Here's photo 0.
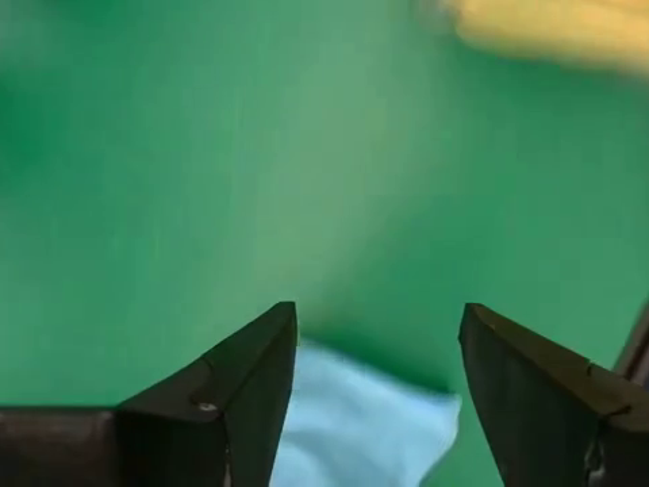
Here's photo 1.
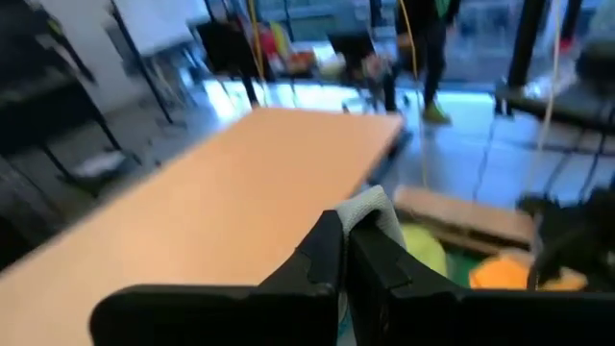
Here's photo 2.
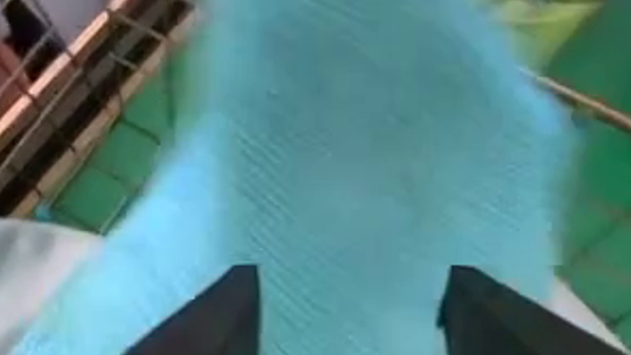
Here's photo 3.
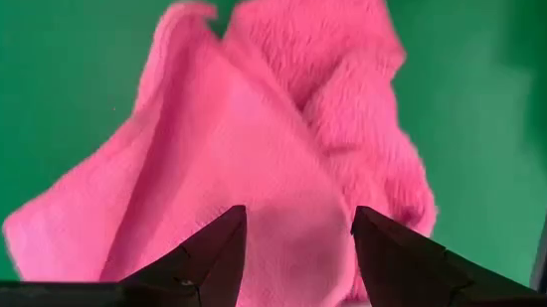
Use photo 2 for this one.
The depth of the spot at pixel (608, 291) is 11.9 in.
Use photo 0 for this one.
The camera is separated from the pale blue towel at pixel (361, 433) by 11.4 in.
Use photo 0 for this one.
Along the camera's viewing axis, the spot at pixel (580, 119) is 11.3 in out.
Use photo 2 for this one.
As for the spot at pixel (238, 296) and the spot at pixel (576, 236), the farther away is the spot at pixel (576, 236).
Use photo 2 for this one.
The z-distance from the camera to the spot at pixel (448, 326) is 4.0 in.
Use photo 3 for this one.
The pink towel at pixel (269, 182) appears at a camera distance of 4.5 in.
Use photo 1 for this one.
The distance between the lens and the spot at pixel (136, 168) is 114.7 in.
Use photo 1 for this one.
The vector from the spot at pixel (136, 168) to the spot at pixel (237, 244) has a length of 102.1 in.
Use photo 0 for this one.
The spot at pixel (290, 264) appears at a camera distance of 12.5 in.
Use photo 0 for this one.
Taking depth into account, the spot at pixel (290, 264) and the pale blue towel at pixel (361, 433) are 4.9 in apart.
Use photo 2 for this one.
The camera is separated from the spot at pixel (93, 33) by 13.0 in.
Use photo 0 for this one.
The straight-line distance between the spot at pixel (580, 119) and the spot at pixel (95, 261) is 14.3 in.
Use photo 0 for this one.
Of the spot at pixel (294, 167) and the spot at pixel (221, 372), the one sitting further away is the spot at pixel (294, 167).
